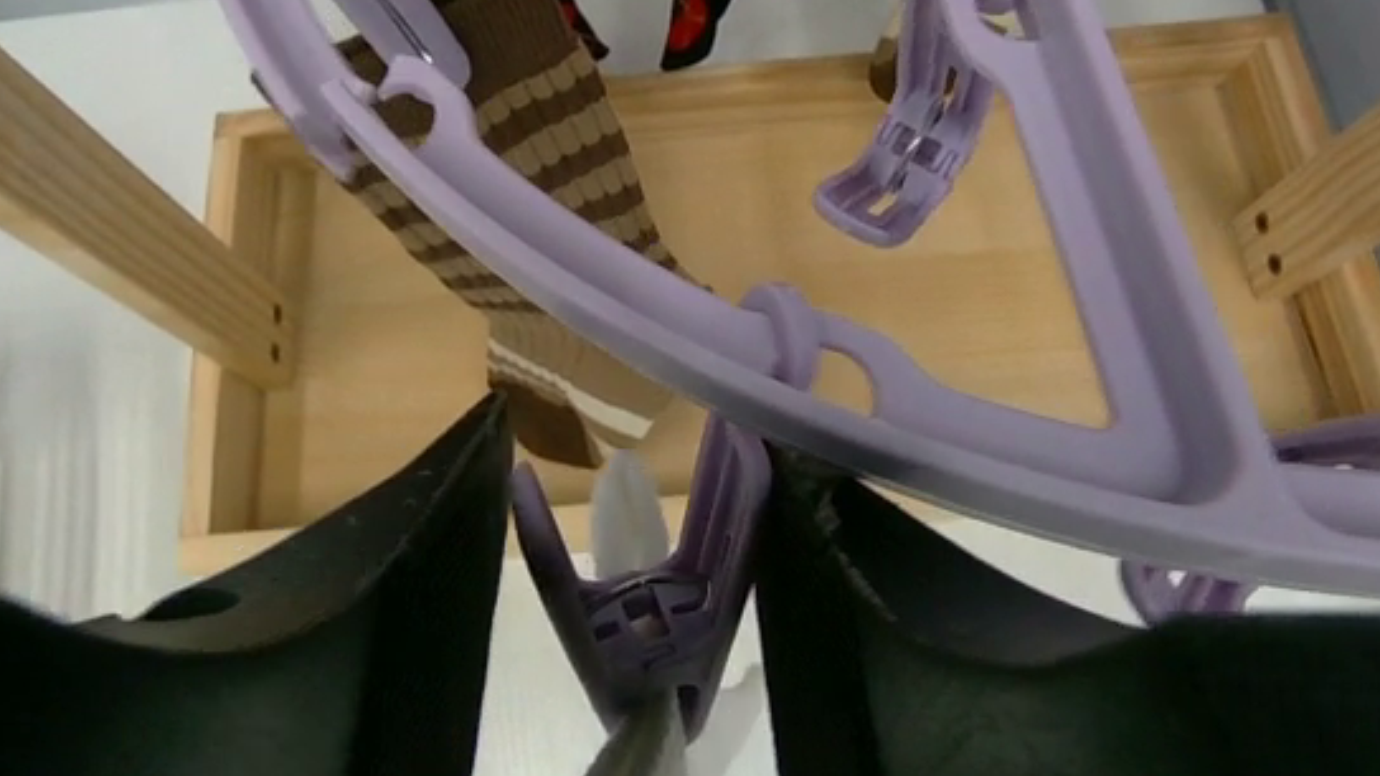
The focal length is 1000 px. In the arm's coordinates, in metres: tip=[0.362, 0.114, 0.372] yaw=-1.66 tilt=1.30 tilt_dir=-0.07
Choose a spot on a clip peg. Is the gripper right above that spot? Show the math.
Clip peg: pixel (650, 609)
Spot straight below the gripper: (624, 409)
Offset right in the picture ≈ 0.005 m
Offset up in the picture ≈ -0.029 m
Picture right, in the arm's axes = (cos(yaw), sin(yaw)) = (cos(-1.66), sin(-1.66)) = (-0.089, -0.996)
Picture up, in the arm's axes = (-sin(yaw), cos(yaw)) = (0.996, -0.089)
Move = offset right · picture right + offset up · picture up = 0.005 · (-0.089, -0.996) + (-0.029) · (0.996, -0.089) = (-0.029, -0.002) m
New position = tip + move = (0.362, 0.114) + (-0.029, -0.002) = (0.333, 0.112) m
Length of the move = √((-0.029)² + (-0.002)²) = 0.029 m
Lined up (within 0.02 m)? 0.029 ≥ 0.02, so no
